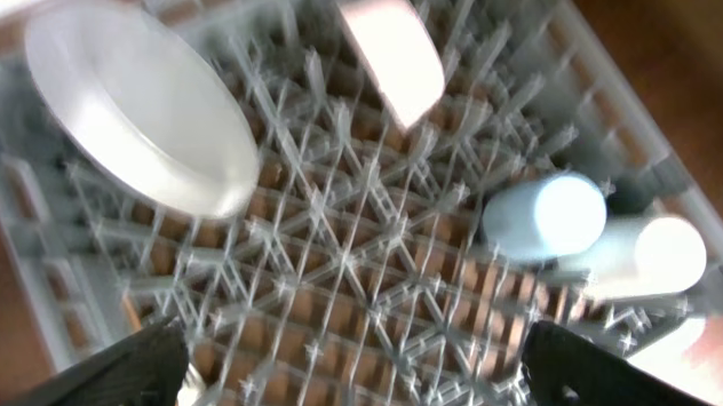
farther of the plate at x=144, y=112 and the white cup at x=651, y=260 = The white cup
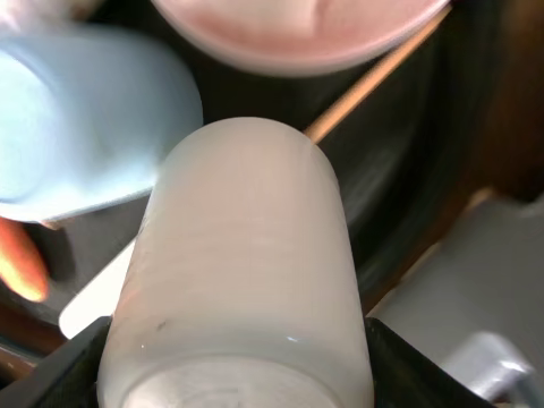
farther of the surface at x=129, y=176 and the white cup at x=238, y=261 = The surface at x=129, y=176
